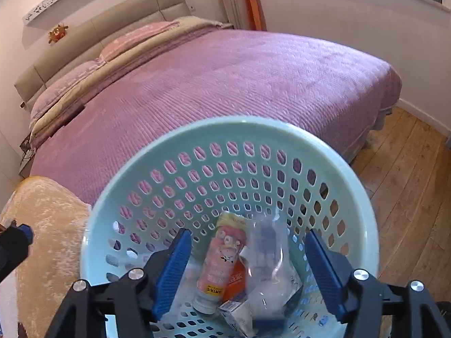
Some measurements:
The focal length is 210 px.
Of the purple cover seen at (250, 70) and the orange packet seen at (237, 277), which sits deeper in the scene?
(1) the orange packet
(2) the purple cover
2
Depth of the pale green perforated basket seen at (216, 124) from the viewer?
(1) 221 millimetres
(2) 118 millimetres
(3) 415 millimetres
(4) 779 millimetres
1
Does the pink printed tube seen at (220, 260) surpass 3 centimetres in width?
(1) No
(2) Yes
2
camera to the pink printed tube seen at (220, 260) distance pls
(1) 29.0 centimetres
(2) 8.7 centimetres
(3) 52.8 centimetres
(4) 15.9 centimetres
1
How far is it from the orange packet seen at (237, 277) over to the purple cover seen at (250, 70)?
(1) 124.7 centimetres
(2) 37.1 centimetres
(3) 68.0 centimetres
3
